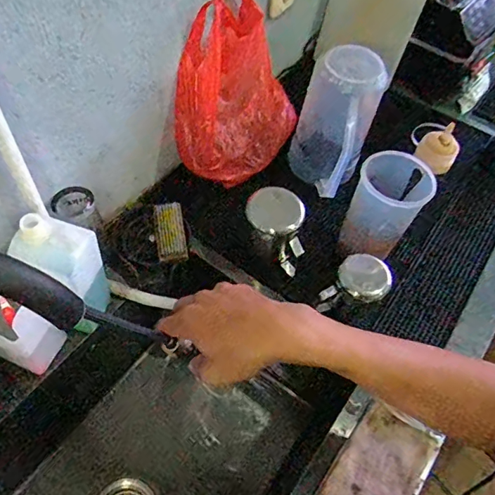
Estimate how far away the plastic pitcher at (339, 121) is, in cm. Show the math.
Edge pixels: (362, 46), (307, 184)
Real size ≈ 25.7 cm
Apparent size = √((362 − 307)² + (184 − 46)²) = 149 px
Focal length ≈ 460 px
Depth = focal length × real size / apparent size = 460 × 25.7 / 149 = 79.3 cm
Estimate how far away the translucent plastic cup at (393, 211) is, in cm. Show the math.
Edge pixels: (407, 153), (373, 255)
Real size ≈ 16.3 cm
Apparent size = √((407 − 373)² + (255 − 153)²) = 108 px
Depth = focal length × real size / apparent size = 460 × 16.3 / 108 = 69.4 cm
